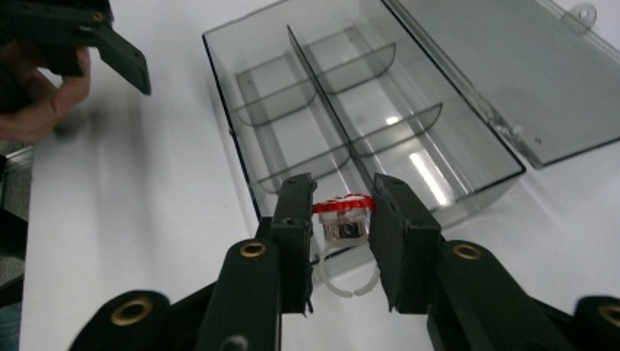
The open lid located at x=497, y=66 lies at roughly 0.220 m from the camera.
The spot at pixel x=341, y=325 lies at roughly 0.168 m from the camera.
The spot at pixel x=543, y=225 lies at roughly 0.170 m from the camera.
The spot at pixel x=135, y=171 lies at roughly 0.241 m from the camera.
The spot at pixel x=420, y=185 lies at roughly 0.192 m from the camera.
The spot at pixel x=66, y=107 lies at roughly 0.219 m from the camera.
